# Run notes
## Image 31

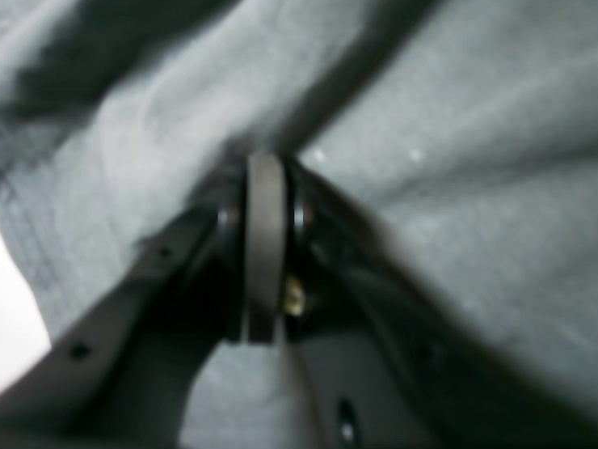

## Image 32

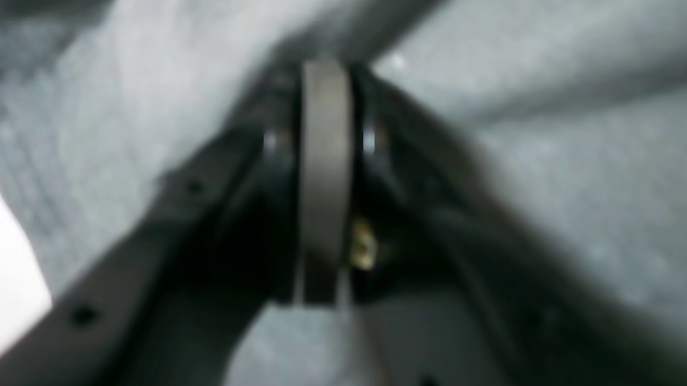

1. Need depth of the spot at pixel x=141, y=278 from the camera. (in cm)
6.9
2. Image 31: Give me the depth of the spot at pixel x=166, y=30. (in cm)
12.7
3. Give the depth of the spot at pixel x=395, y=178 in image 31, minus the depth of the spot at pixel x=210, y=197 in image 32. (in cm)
2.3
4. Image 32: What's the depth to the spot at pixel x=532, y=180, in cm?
11.0
